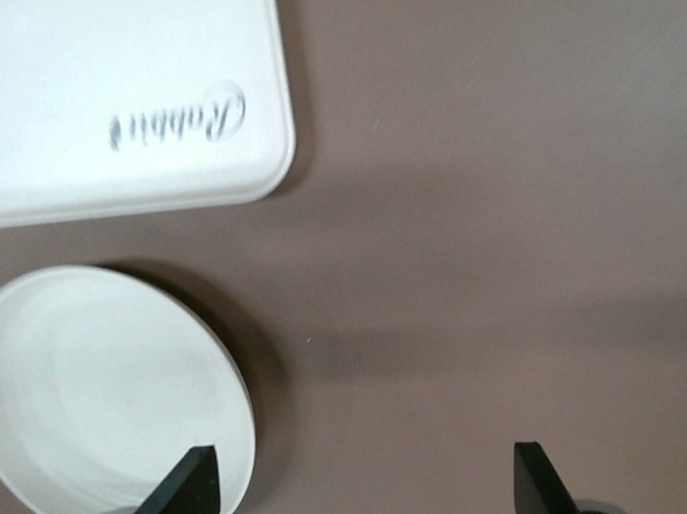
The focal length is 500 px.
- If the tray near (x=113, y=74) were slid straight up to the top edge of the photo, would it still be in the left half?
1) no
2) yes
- 2
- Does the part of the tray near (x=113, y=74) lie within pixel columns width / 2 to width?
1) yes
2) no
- 2
